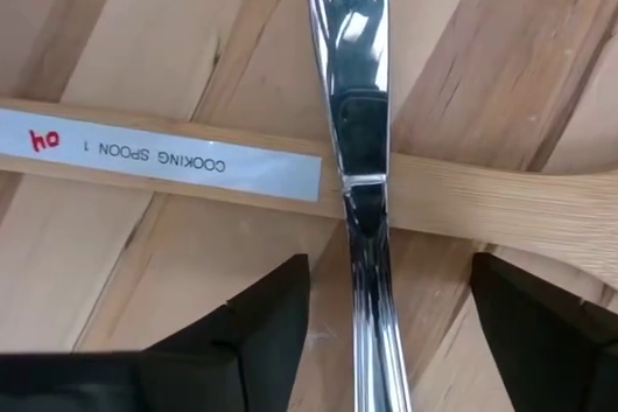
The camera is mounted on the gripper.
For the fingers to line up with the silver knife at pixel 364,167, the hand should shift 10 mm to the left.
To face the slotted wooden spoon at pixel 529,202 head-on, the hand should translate 34 mm to the right and 21 mm up.
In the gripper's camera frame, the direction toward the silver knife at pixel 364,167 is up.
